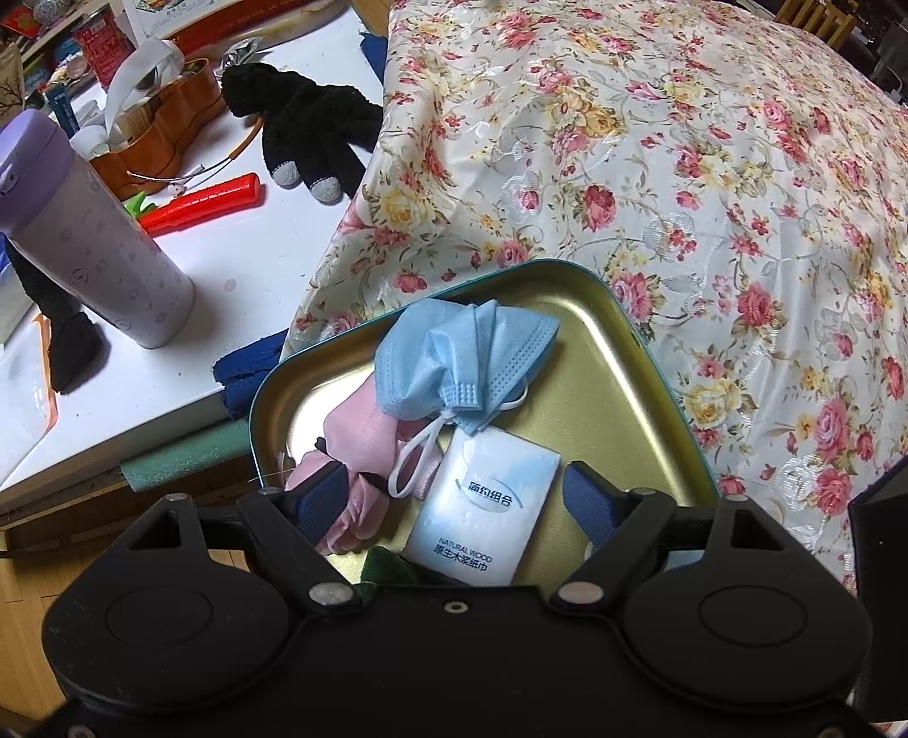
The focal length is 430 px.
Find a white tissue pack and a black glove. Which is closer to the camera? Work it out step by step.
White tissue pack: at (483, 511), depth ≈ 17.6 cm
Black glove: at (307, 131), depth ≈ 27.7 cm
Compare the depths: 17.6 < 27.7
Closer: white tissue pack
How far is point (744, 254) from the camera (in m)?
0.17
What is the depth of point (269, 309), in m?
0.25
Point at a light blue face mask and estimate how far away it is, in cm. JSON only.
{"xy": [466, 364], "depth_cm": 16.9}
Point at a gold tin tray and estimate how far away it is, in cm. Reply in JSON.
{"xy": [602, 409], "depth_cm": 21.7}
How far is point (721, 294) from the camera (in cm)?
17.7
